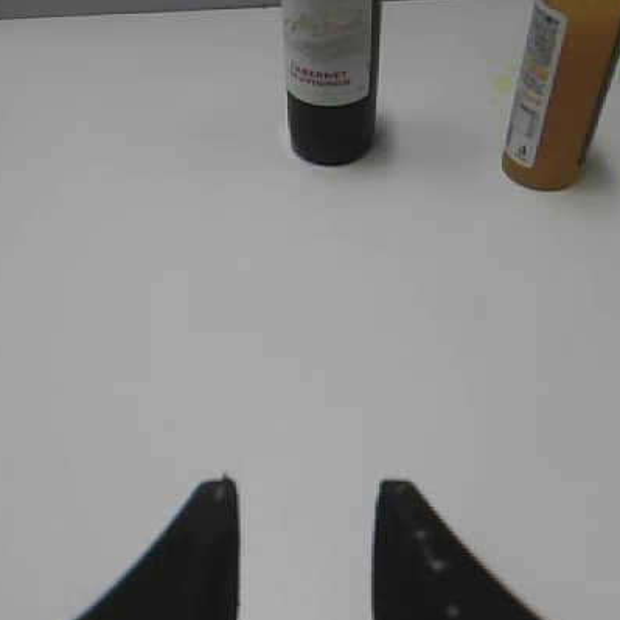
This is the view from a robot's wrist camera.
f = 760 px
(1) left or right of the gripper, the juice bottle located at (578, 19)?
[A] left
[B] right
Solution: B
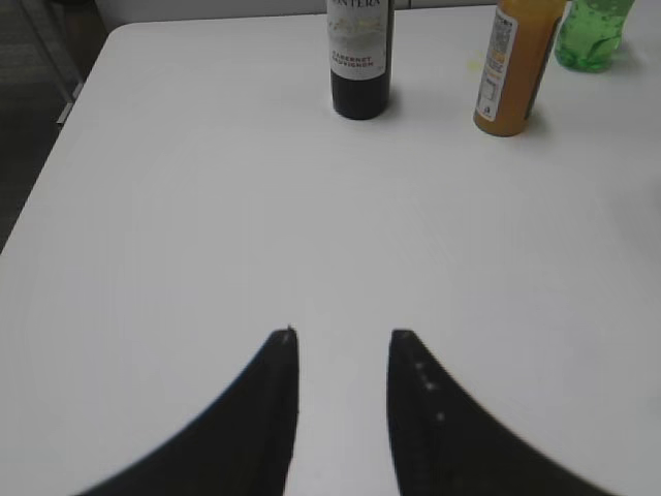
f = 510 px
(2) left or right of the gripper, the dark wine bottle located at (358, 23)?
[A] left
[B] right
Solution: B
